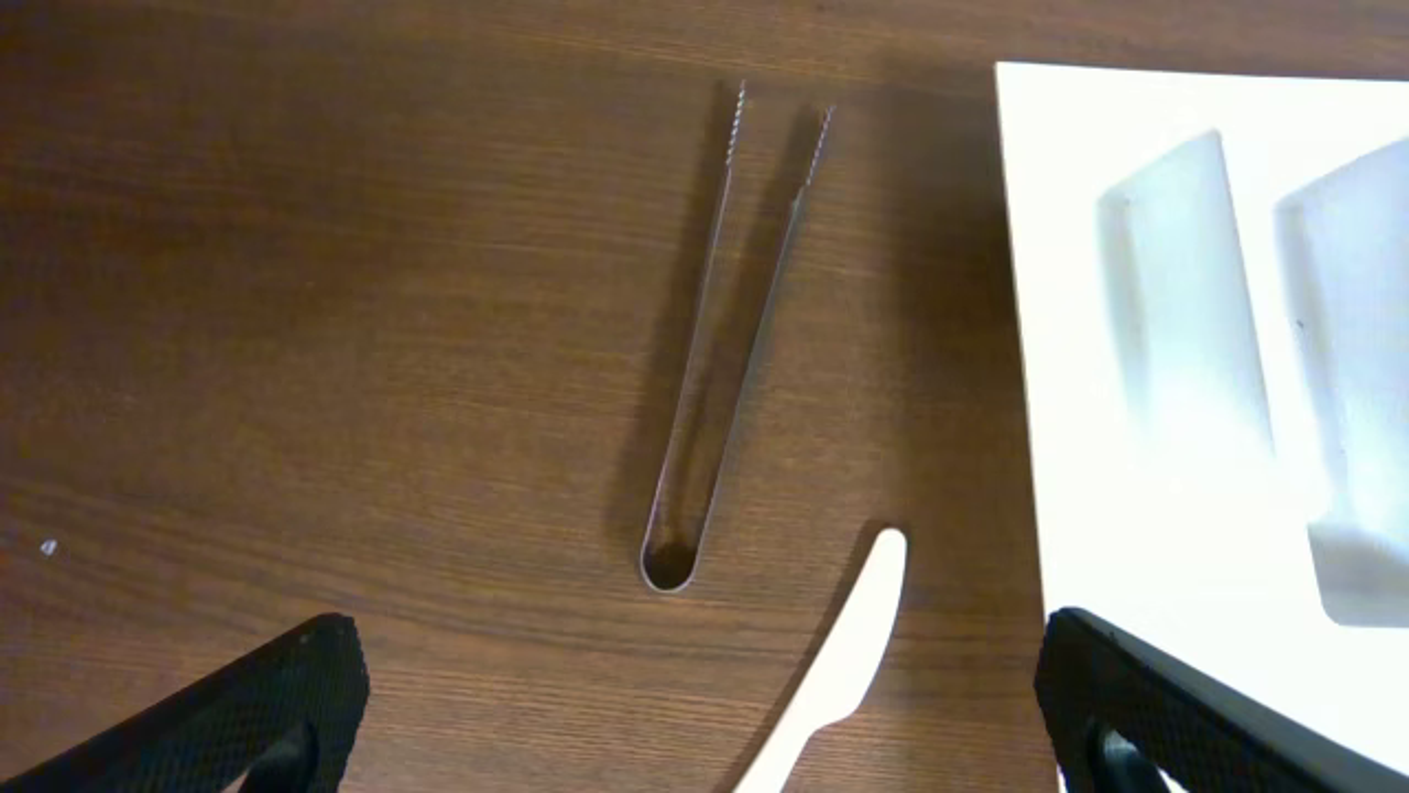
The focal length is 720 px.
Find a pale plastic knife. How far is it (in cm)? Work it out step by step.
Pixel: (833, 686)
Endpoints: (815, 660), (867, 689)
Size in pixels = √((867 − 815)² + (689 − 660)²) = 60 px
Physical size ≈ 2.2 cm
Depth = focal length × physical size ÷ size in pixels = 720 × 2.2 ÷ 60 = 26.4 cm
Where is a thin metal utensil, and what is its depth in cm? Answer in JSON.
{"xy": [668, 558], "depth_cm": 28.4}
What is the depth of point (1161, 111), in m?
0.287
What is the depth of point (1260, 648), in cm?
23.8
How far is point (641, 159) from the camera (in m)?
0.329
